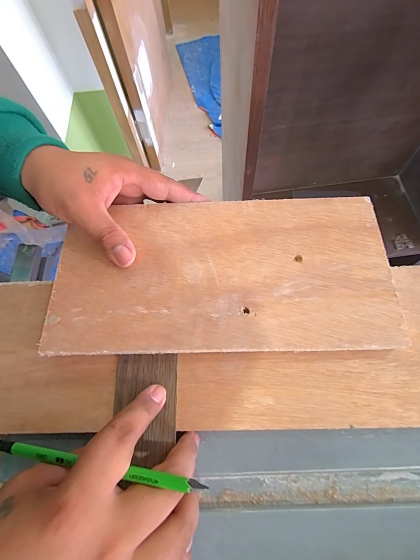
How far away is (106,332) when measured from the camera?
0.704ft

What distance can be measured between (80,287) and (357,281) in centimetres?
22.9

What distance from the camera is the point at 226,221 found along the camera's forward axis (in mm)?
248

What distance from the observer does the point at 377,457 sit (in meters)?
0.209

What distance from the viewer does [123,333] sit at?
0.214m

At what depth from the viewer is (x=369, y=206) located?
0.248m

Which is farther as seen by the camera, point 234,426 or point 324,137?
point 324,137

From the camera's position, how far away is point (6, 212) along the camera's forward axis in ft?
4.278

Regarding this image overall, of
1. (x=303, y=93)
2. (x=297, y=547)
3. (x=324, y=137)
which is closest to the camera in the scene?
(x=297, y=547)

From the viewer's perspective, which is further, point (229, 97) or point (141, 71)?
point (141, 71)

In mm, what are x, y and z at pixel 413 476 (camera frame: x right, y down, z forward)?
(157, 152, 212)

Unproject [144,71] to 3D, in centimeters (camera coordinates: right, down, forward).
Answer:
(-26.7, -84.6, 111.7)

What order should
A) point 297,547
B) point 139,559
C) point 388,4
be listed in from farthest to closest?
point 388,4 > point 297,547 > point 139,559

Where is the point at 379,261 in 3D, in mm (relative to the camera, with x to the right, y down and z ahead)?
(141, -15, 228)

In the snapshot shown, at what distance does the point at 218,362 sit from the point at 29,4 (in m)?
1.081

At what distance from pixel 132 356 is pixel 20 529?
0.372 ft

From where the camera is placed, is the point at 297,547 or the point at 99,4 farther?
the point at 99,4

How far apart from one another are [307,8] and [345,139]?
0.373 metres

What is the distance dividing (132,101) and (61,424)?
1169 millimetres

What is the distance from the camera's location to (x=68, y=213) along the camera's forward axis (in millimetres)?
217

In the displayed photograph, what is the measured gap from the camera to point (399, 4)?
1.729 feet

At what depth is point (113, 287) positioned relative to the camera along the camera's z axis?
0.751 ft

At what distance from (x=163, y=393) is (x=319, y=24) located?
704 mm
